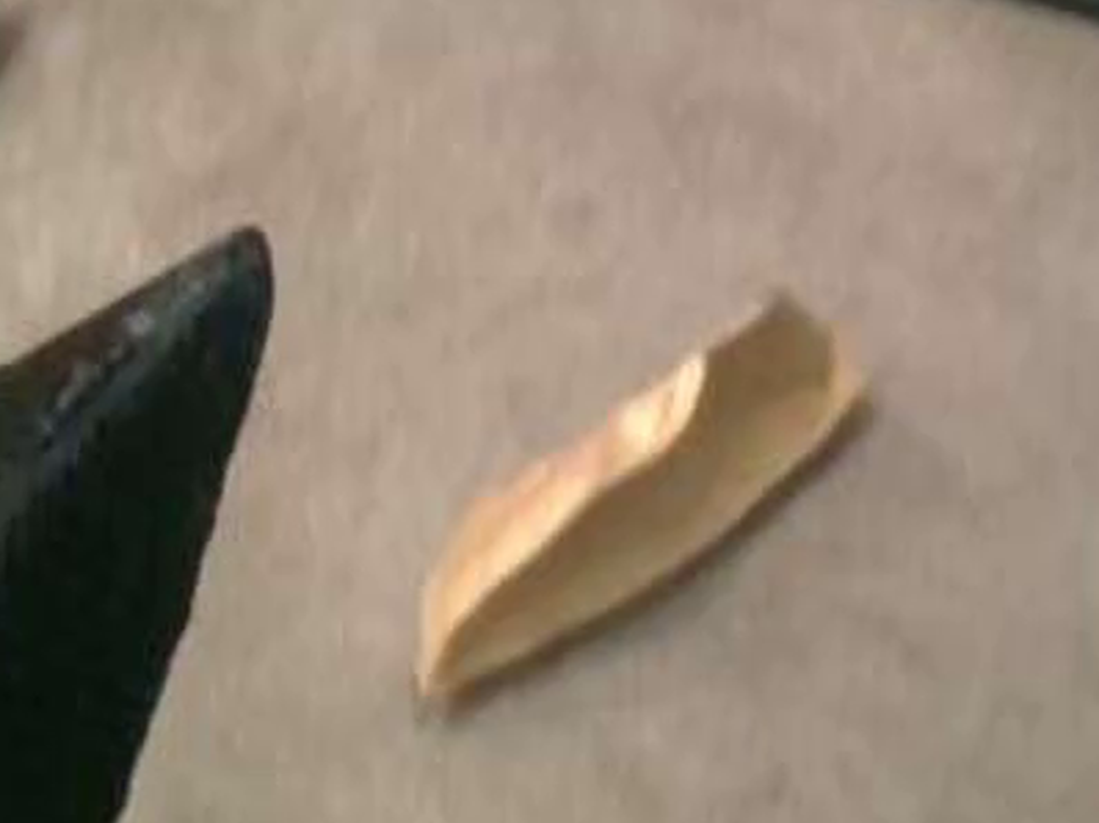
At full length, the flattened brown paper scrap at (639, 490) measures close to 22.3 centimeters.
